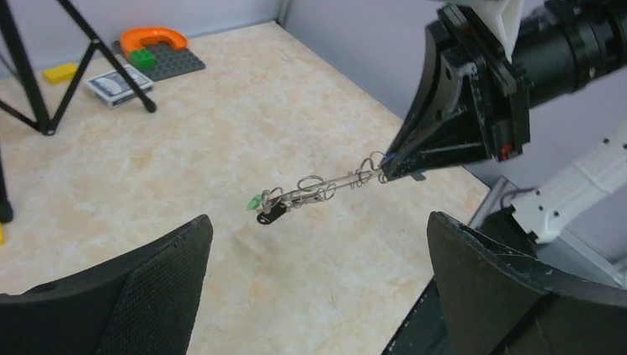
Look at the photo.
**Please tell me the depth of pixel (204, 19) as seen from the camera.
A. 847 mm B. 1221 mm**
A

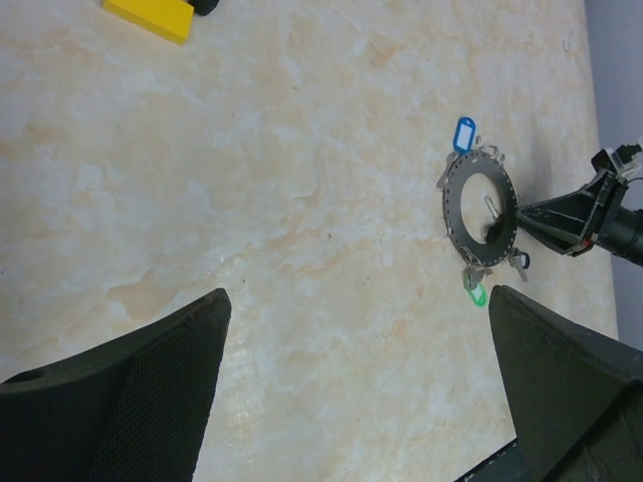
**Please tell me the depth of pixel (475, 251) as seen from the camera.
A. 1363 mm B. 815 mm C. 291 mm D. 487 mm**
D

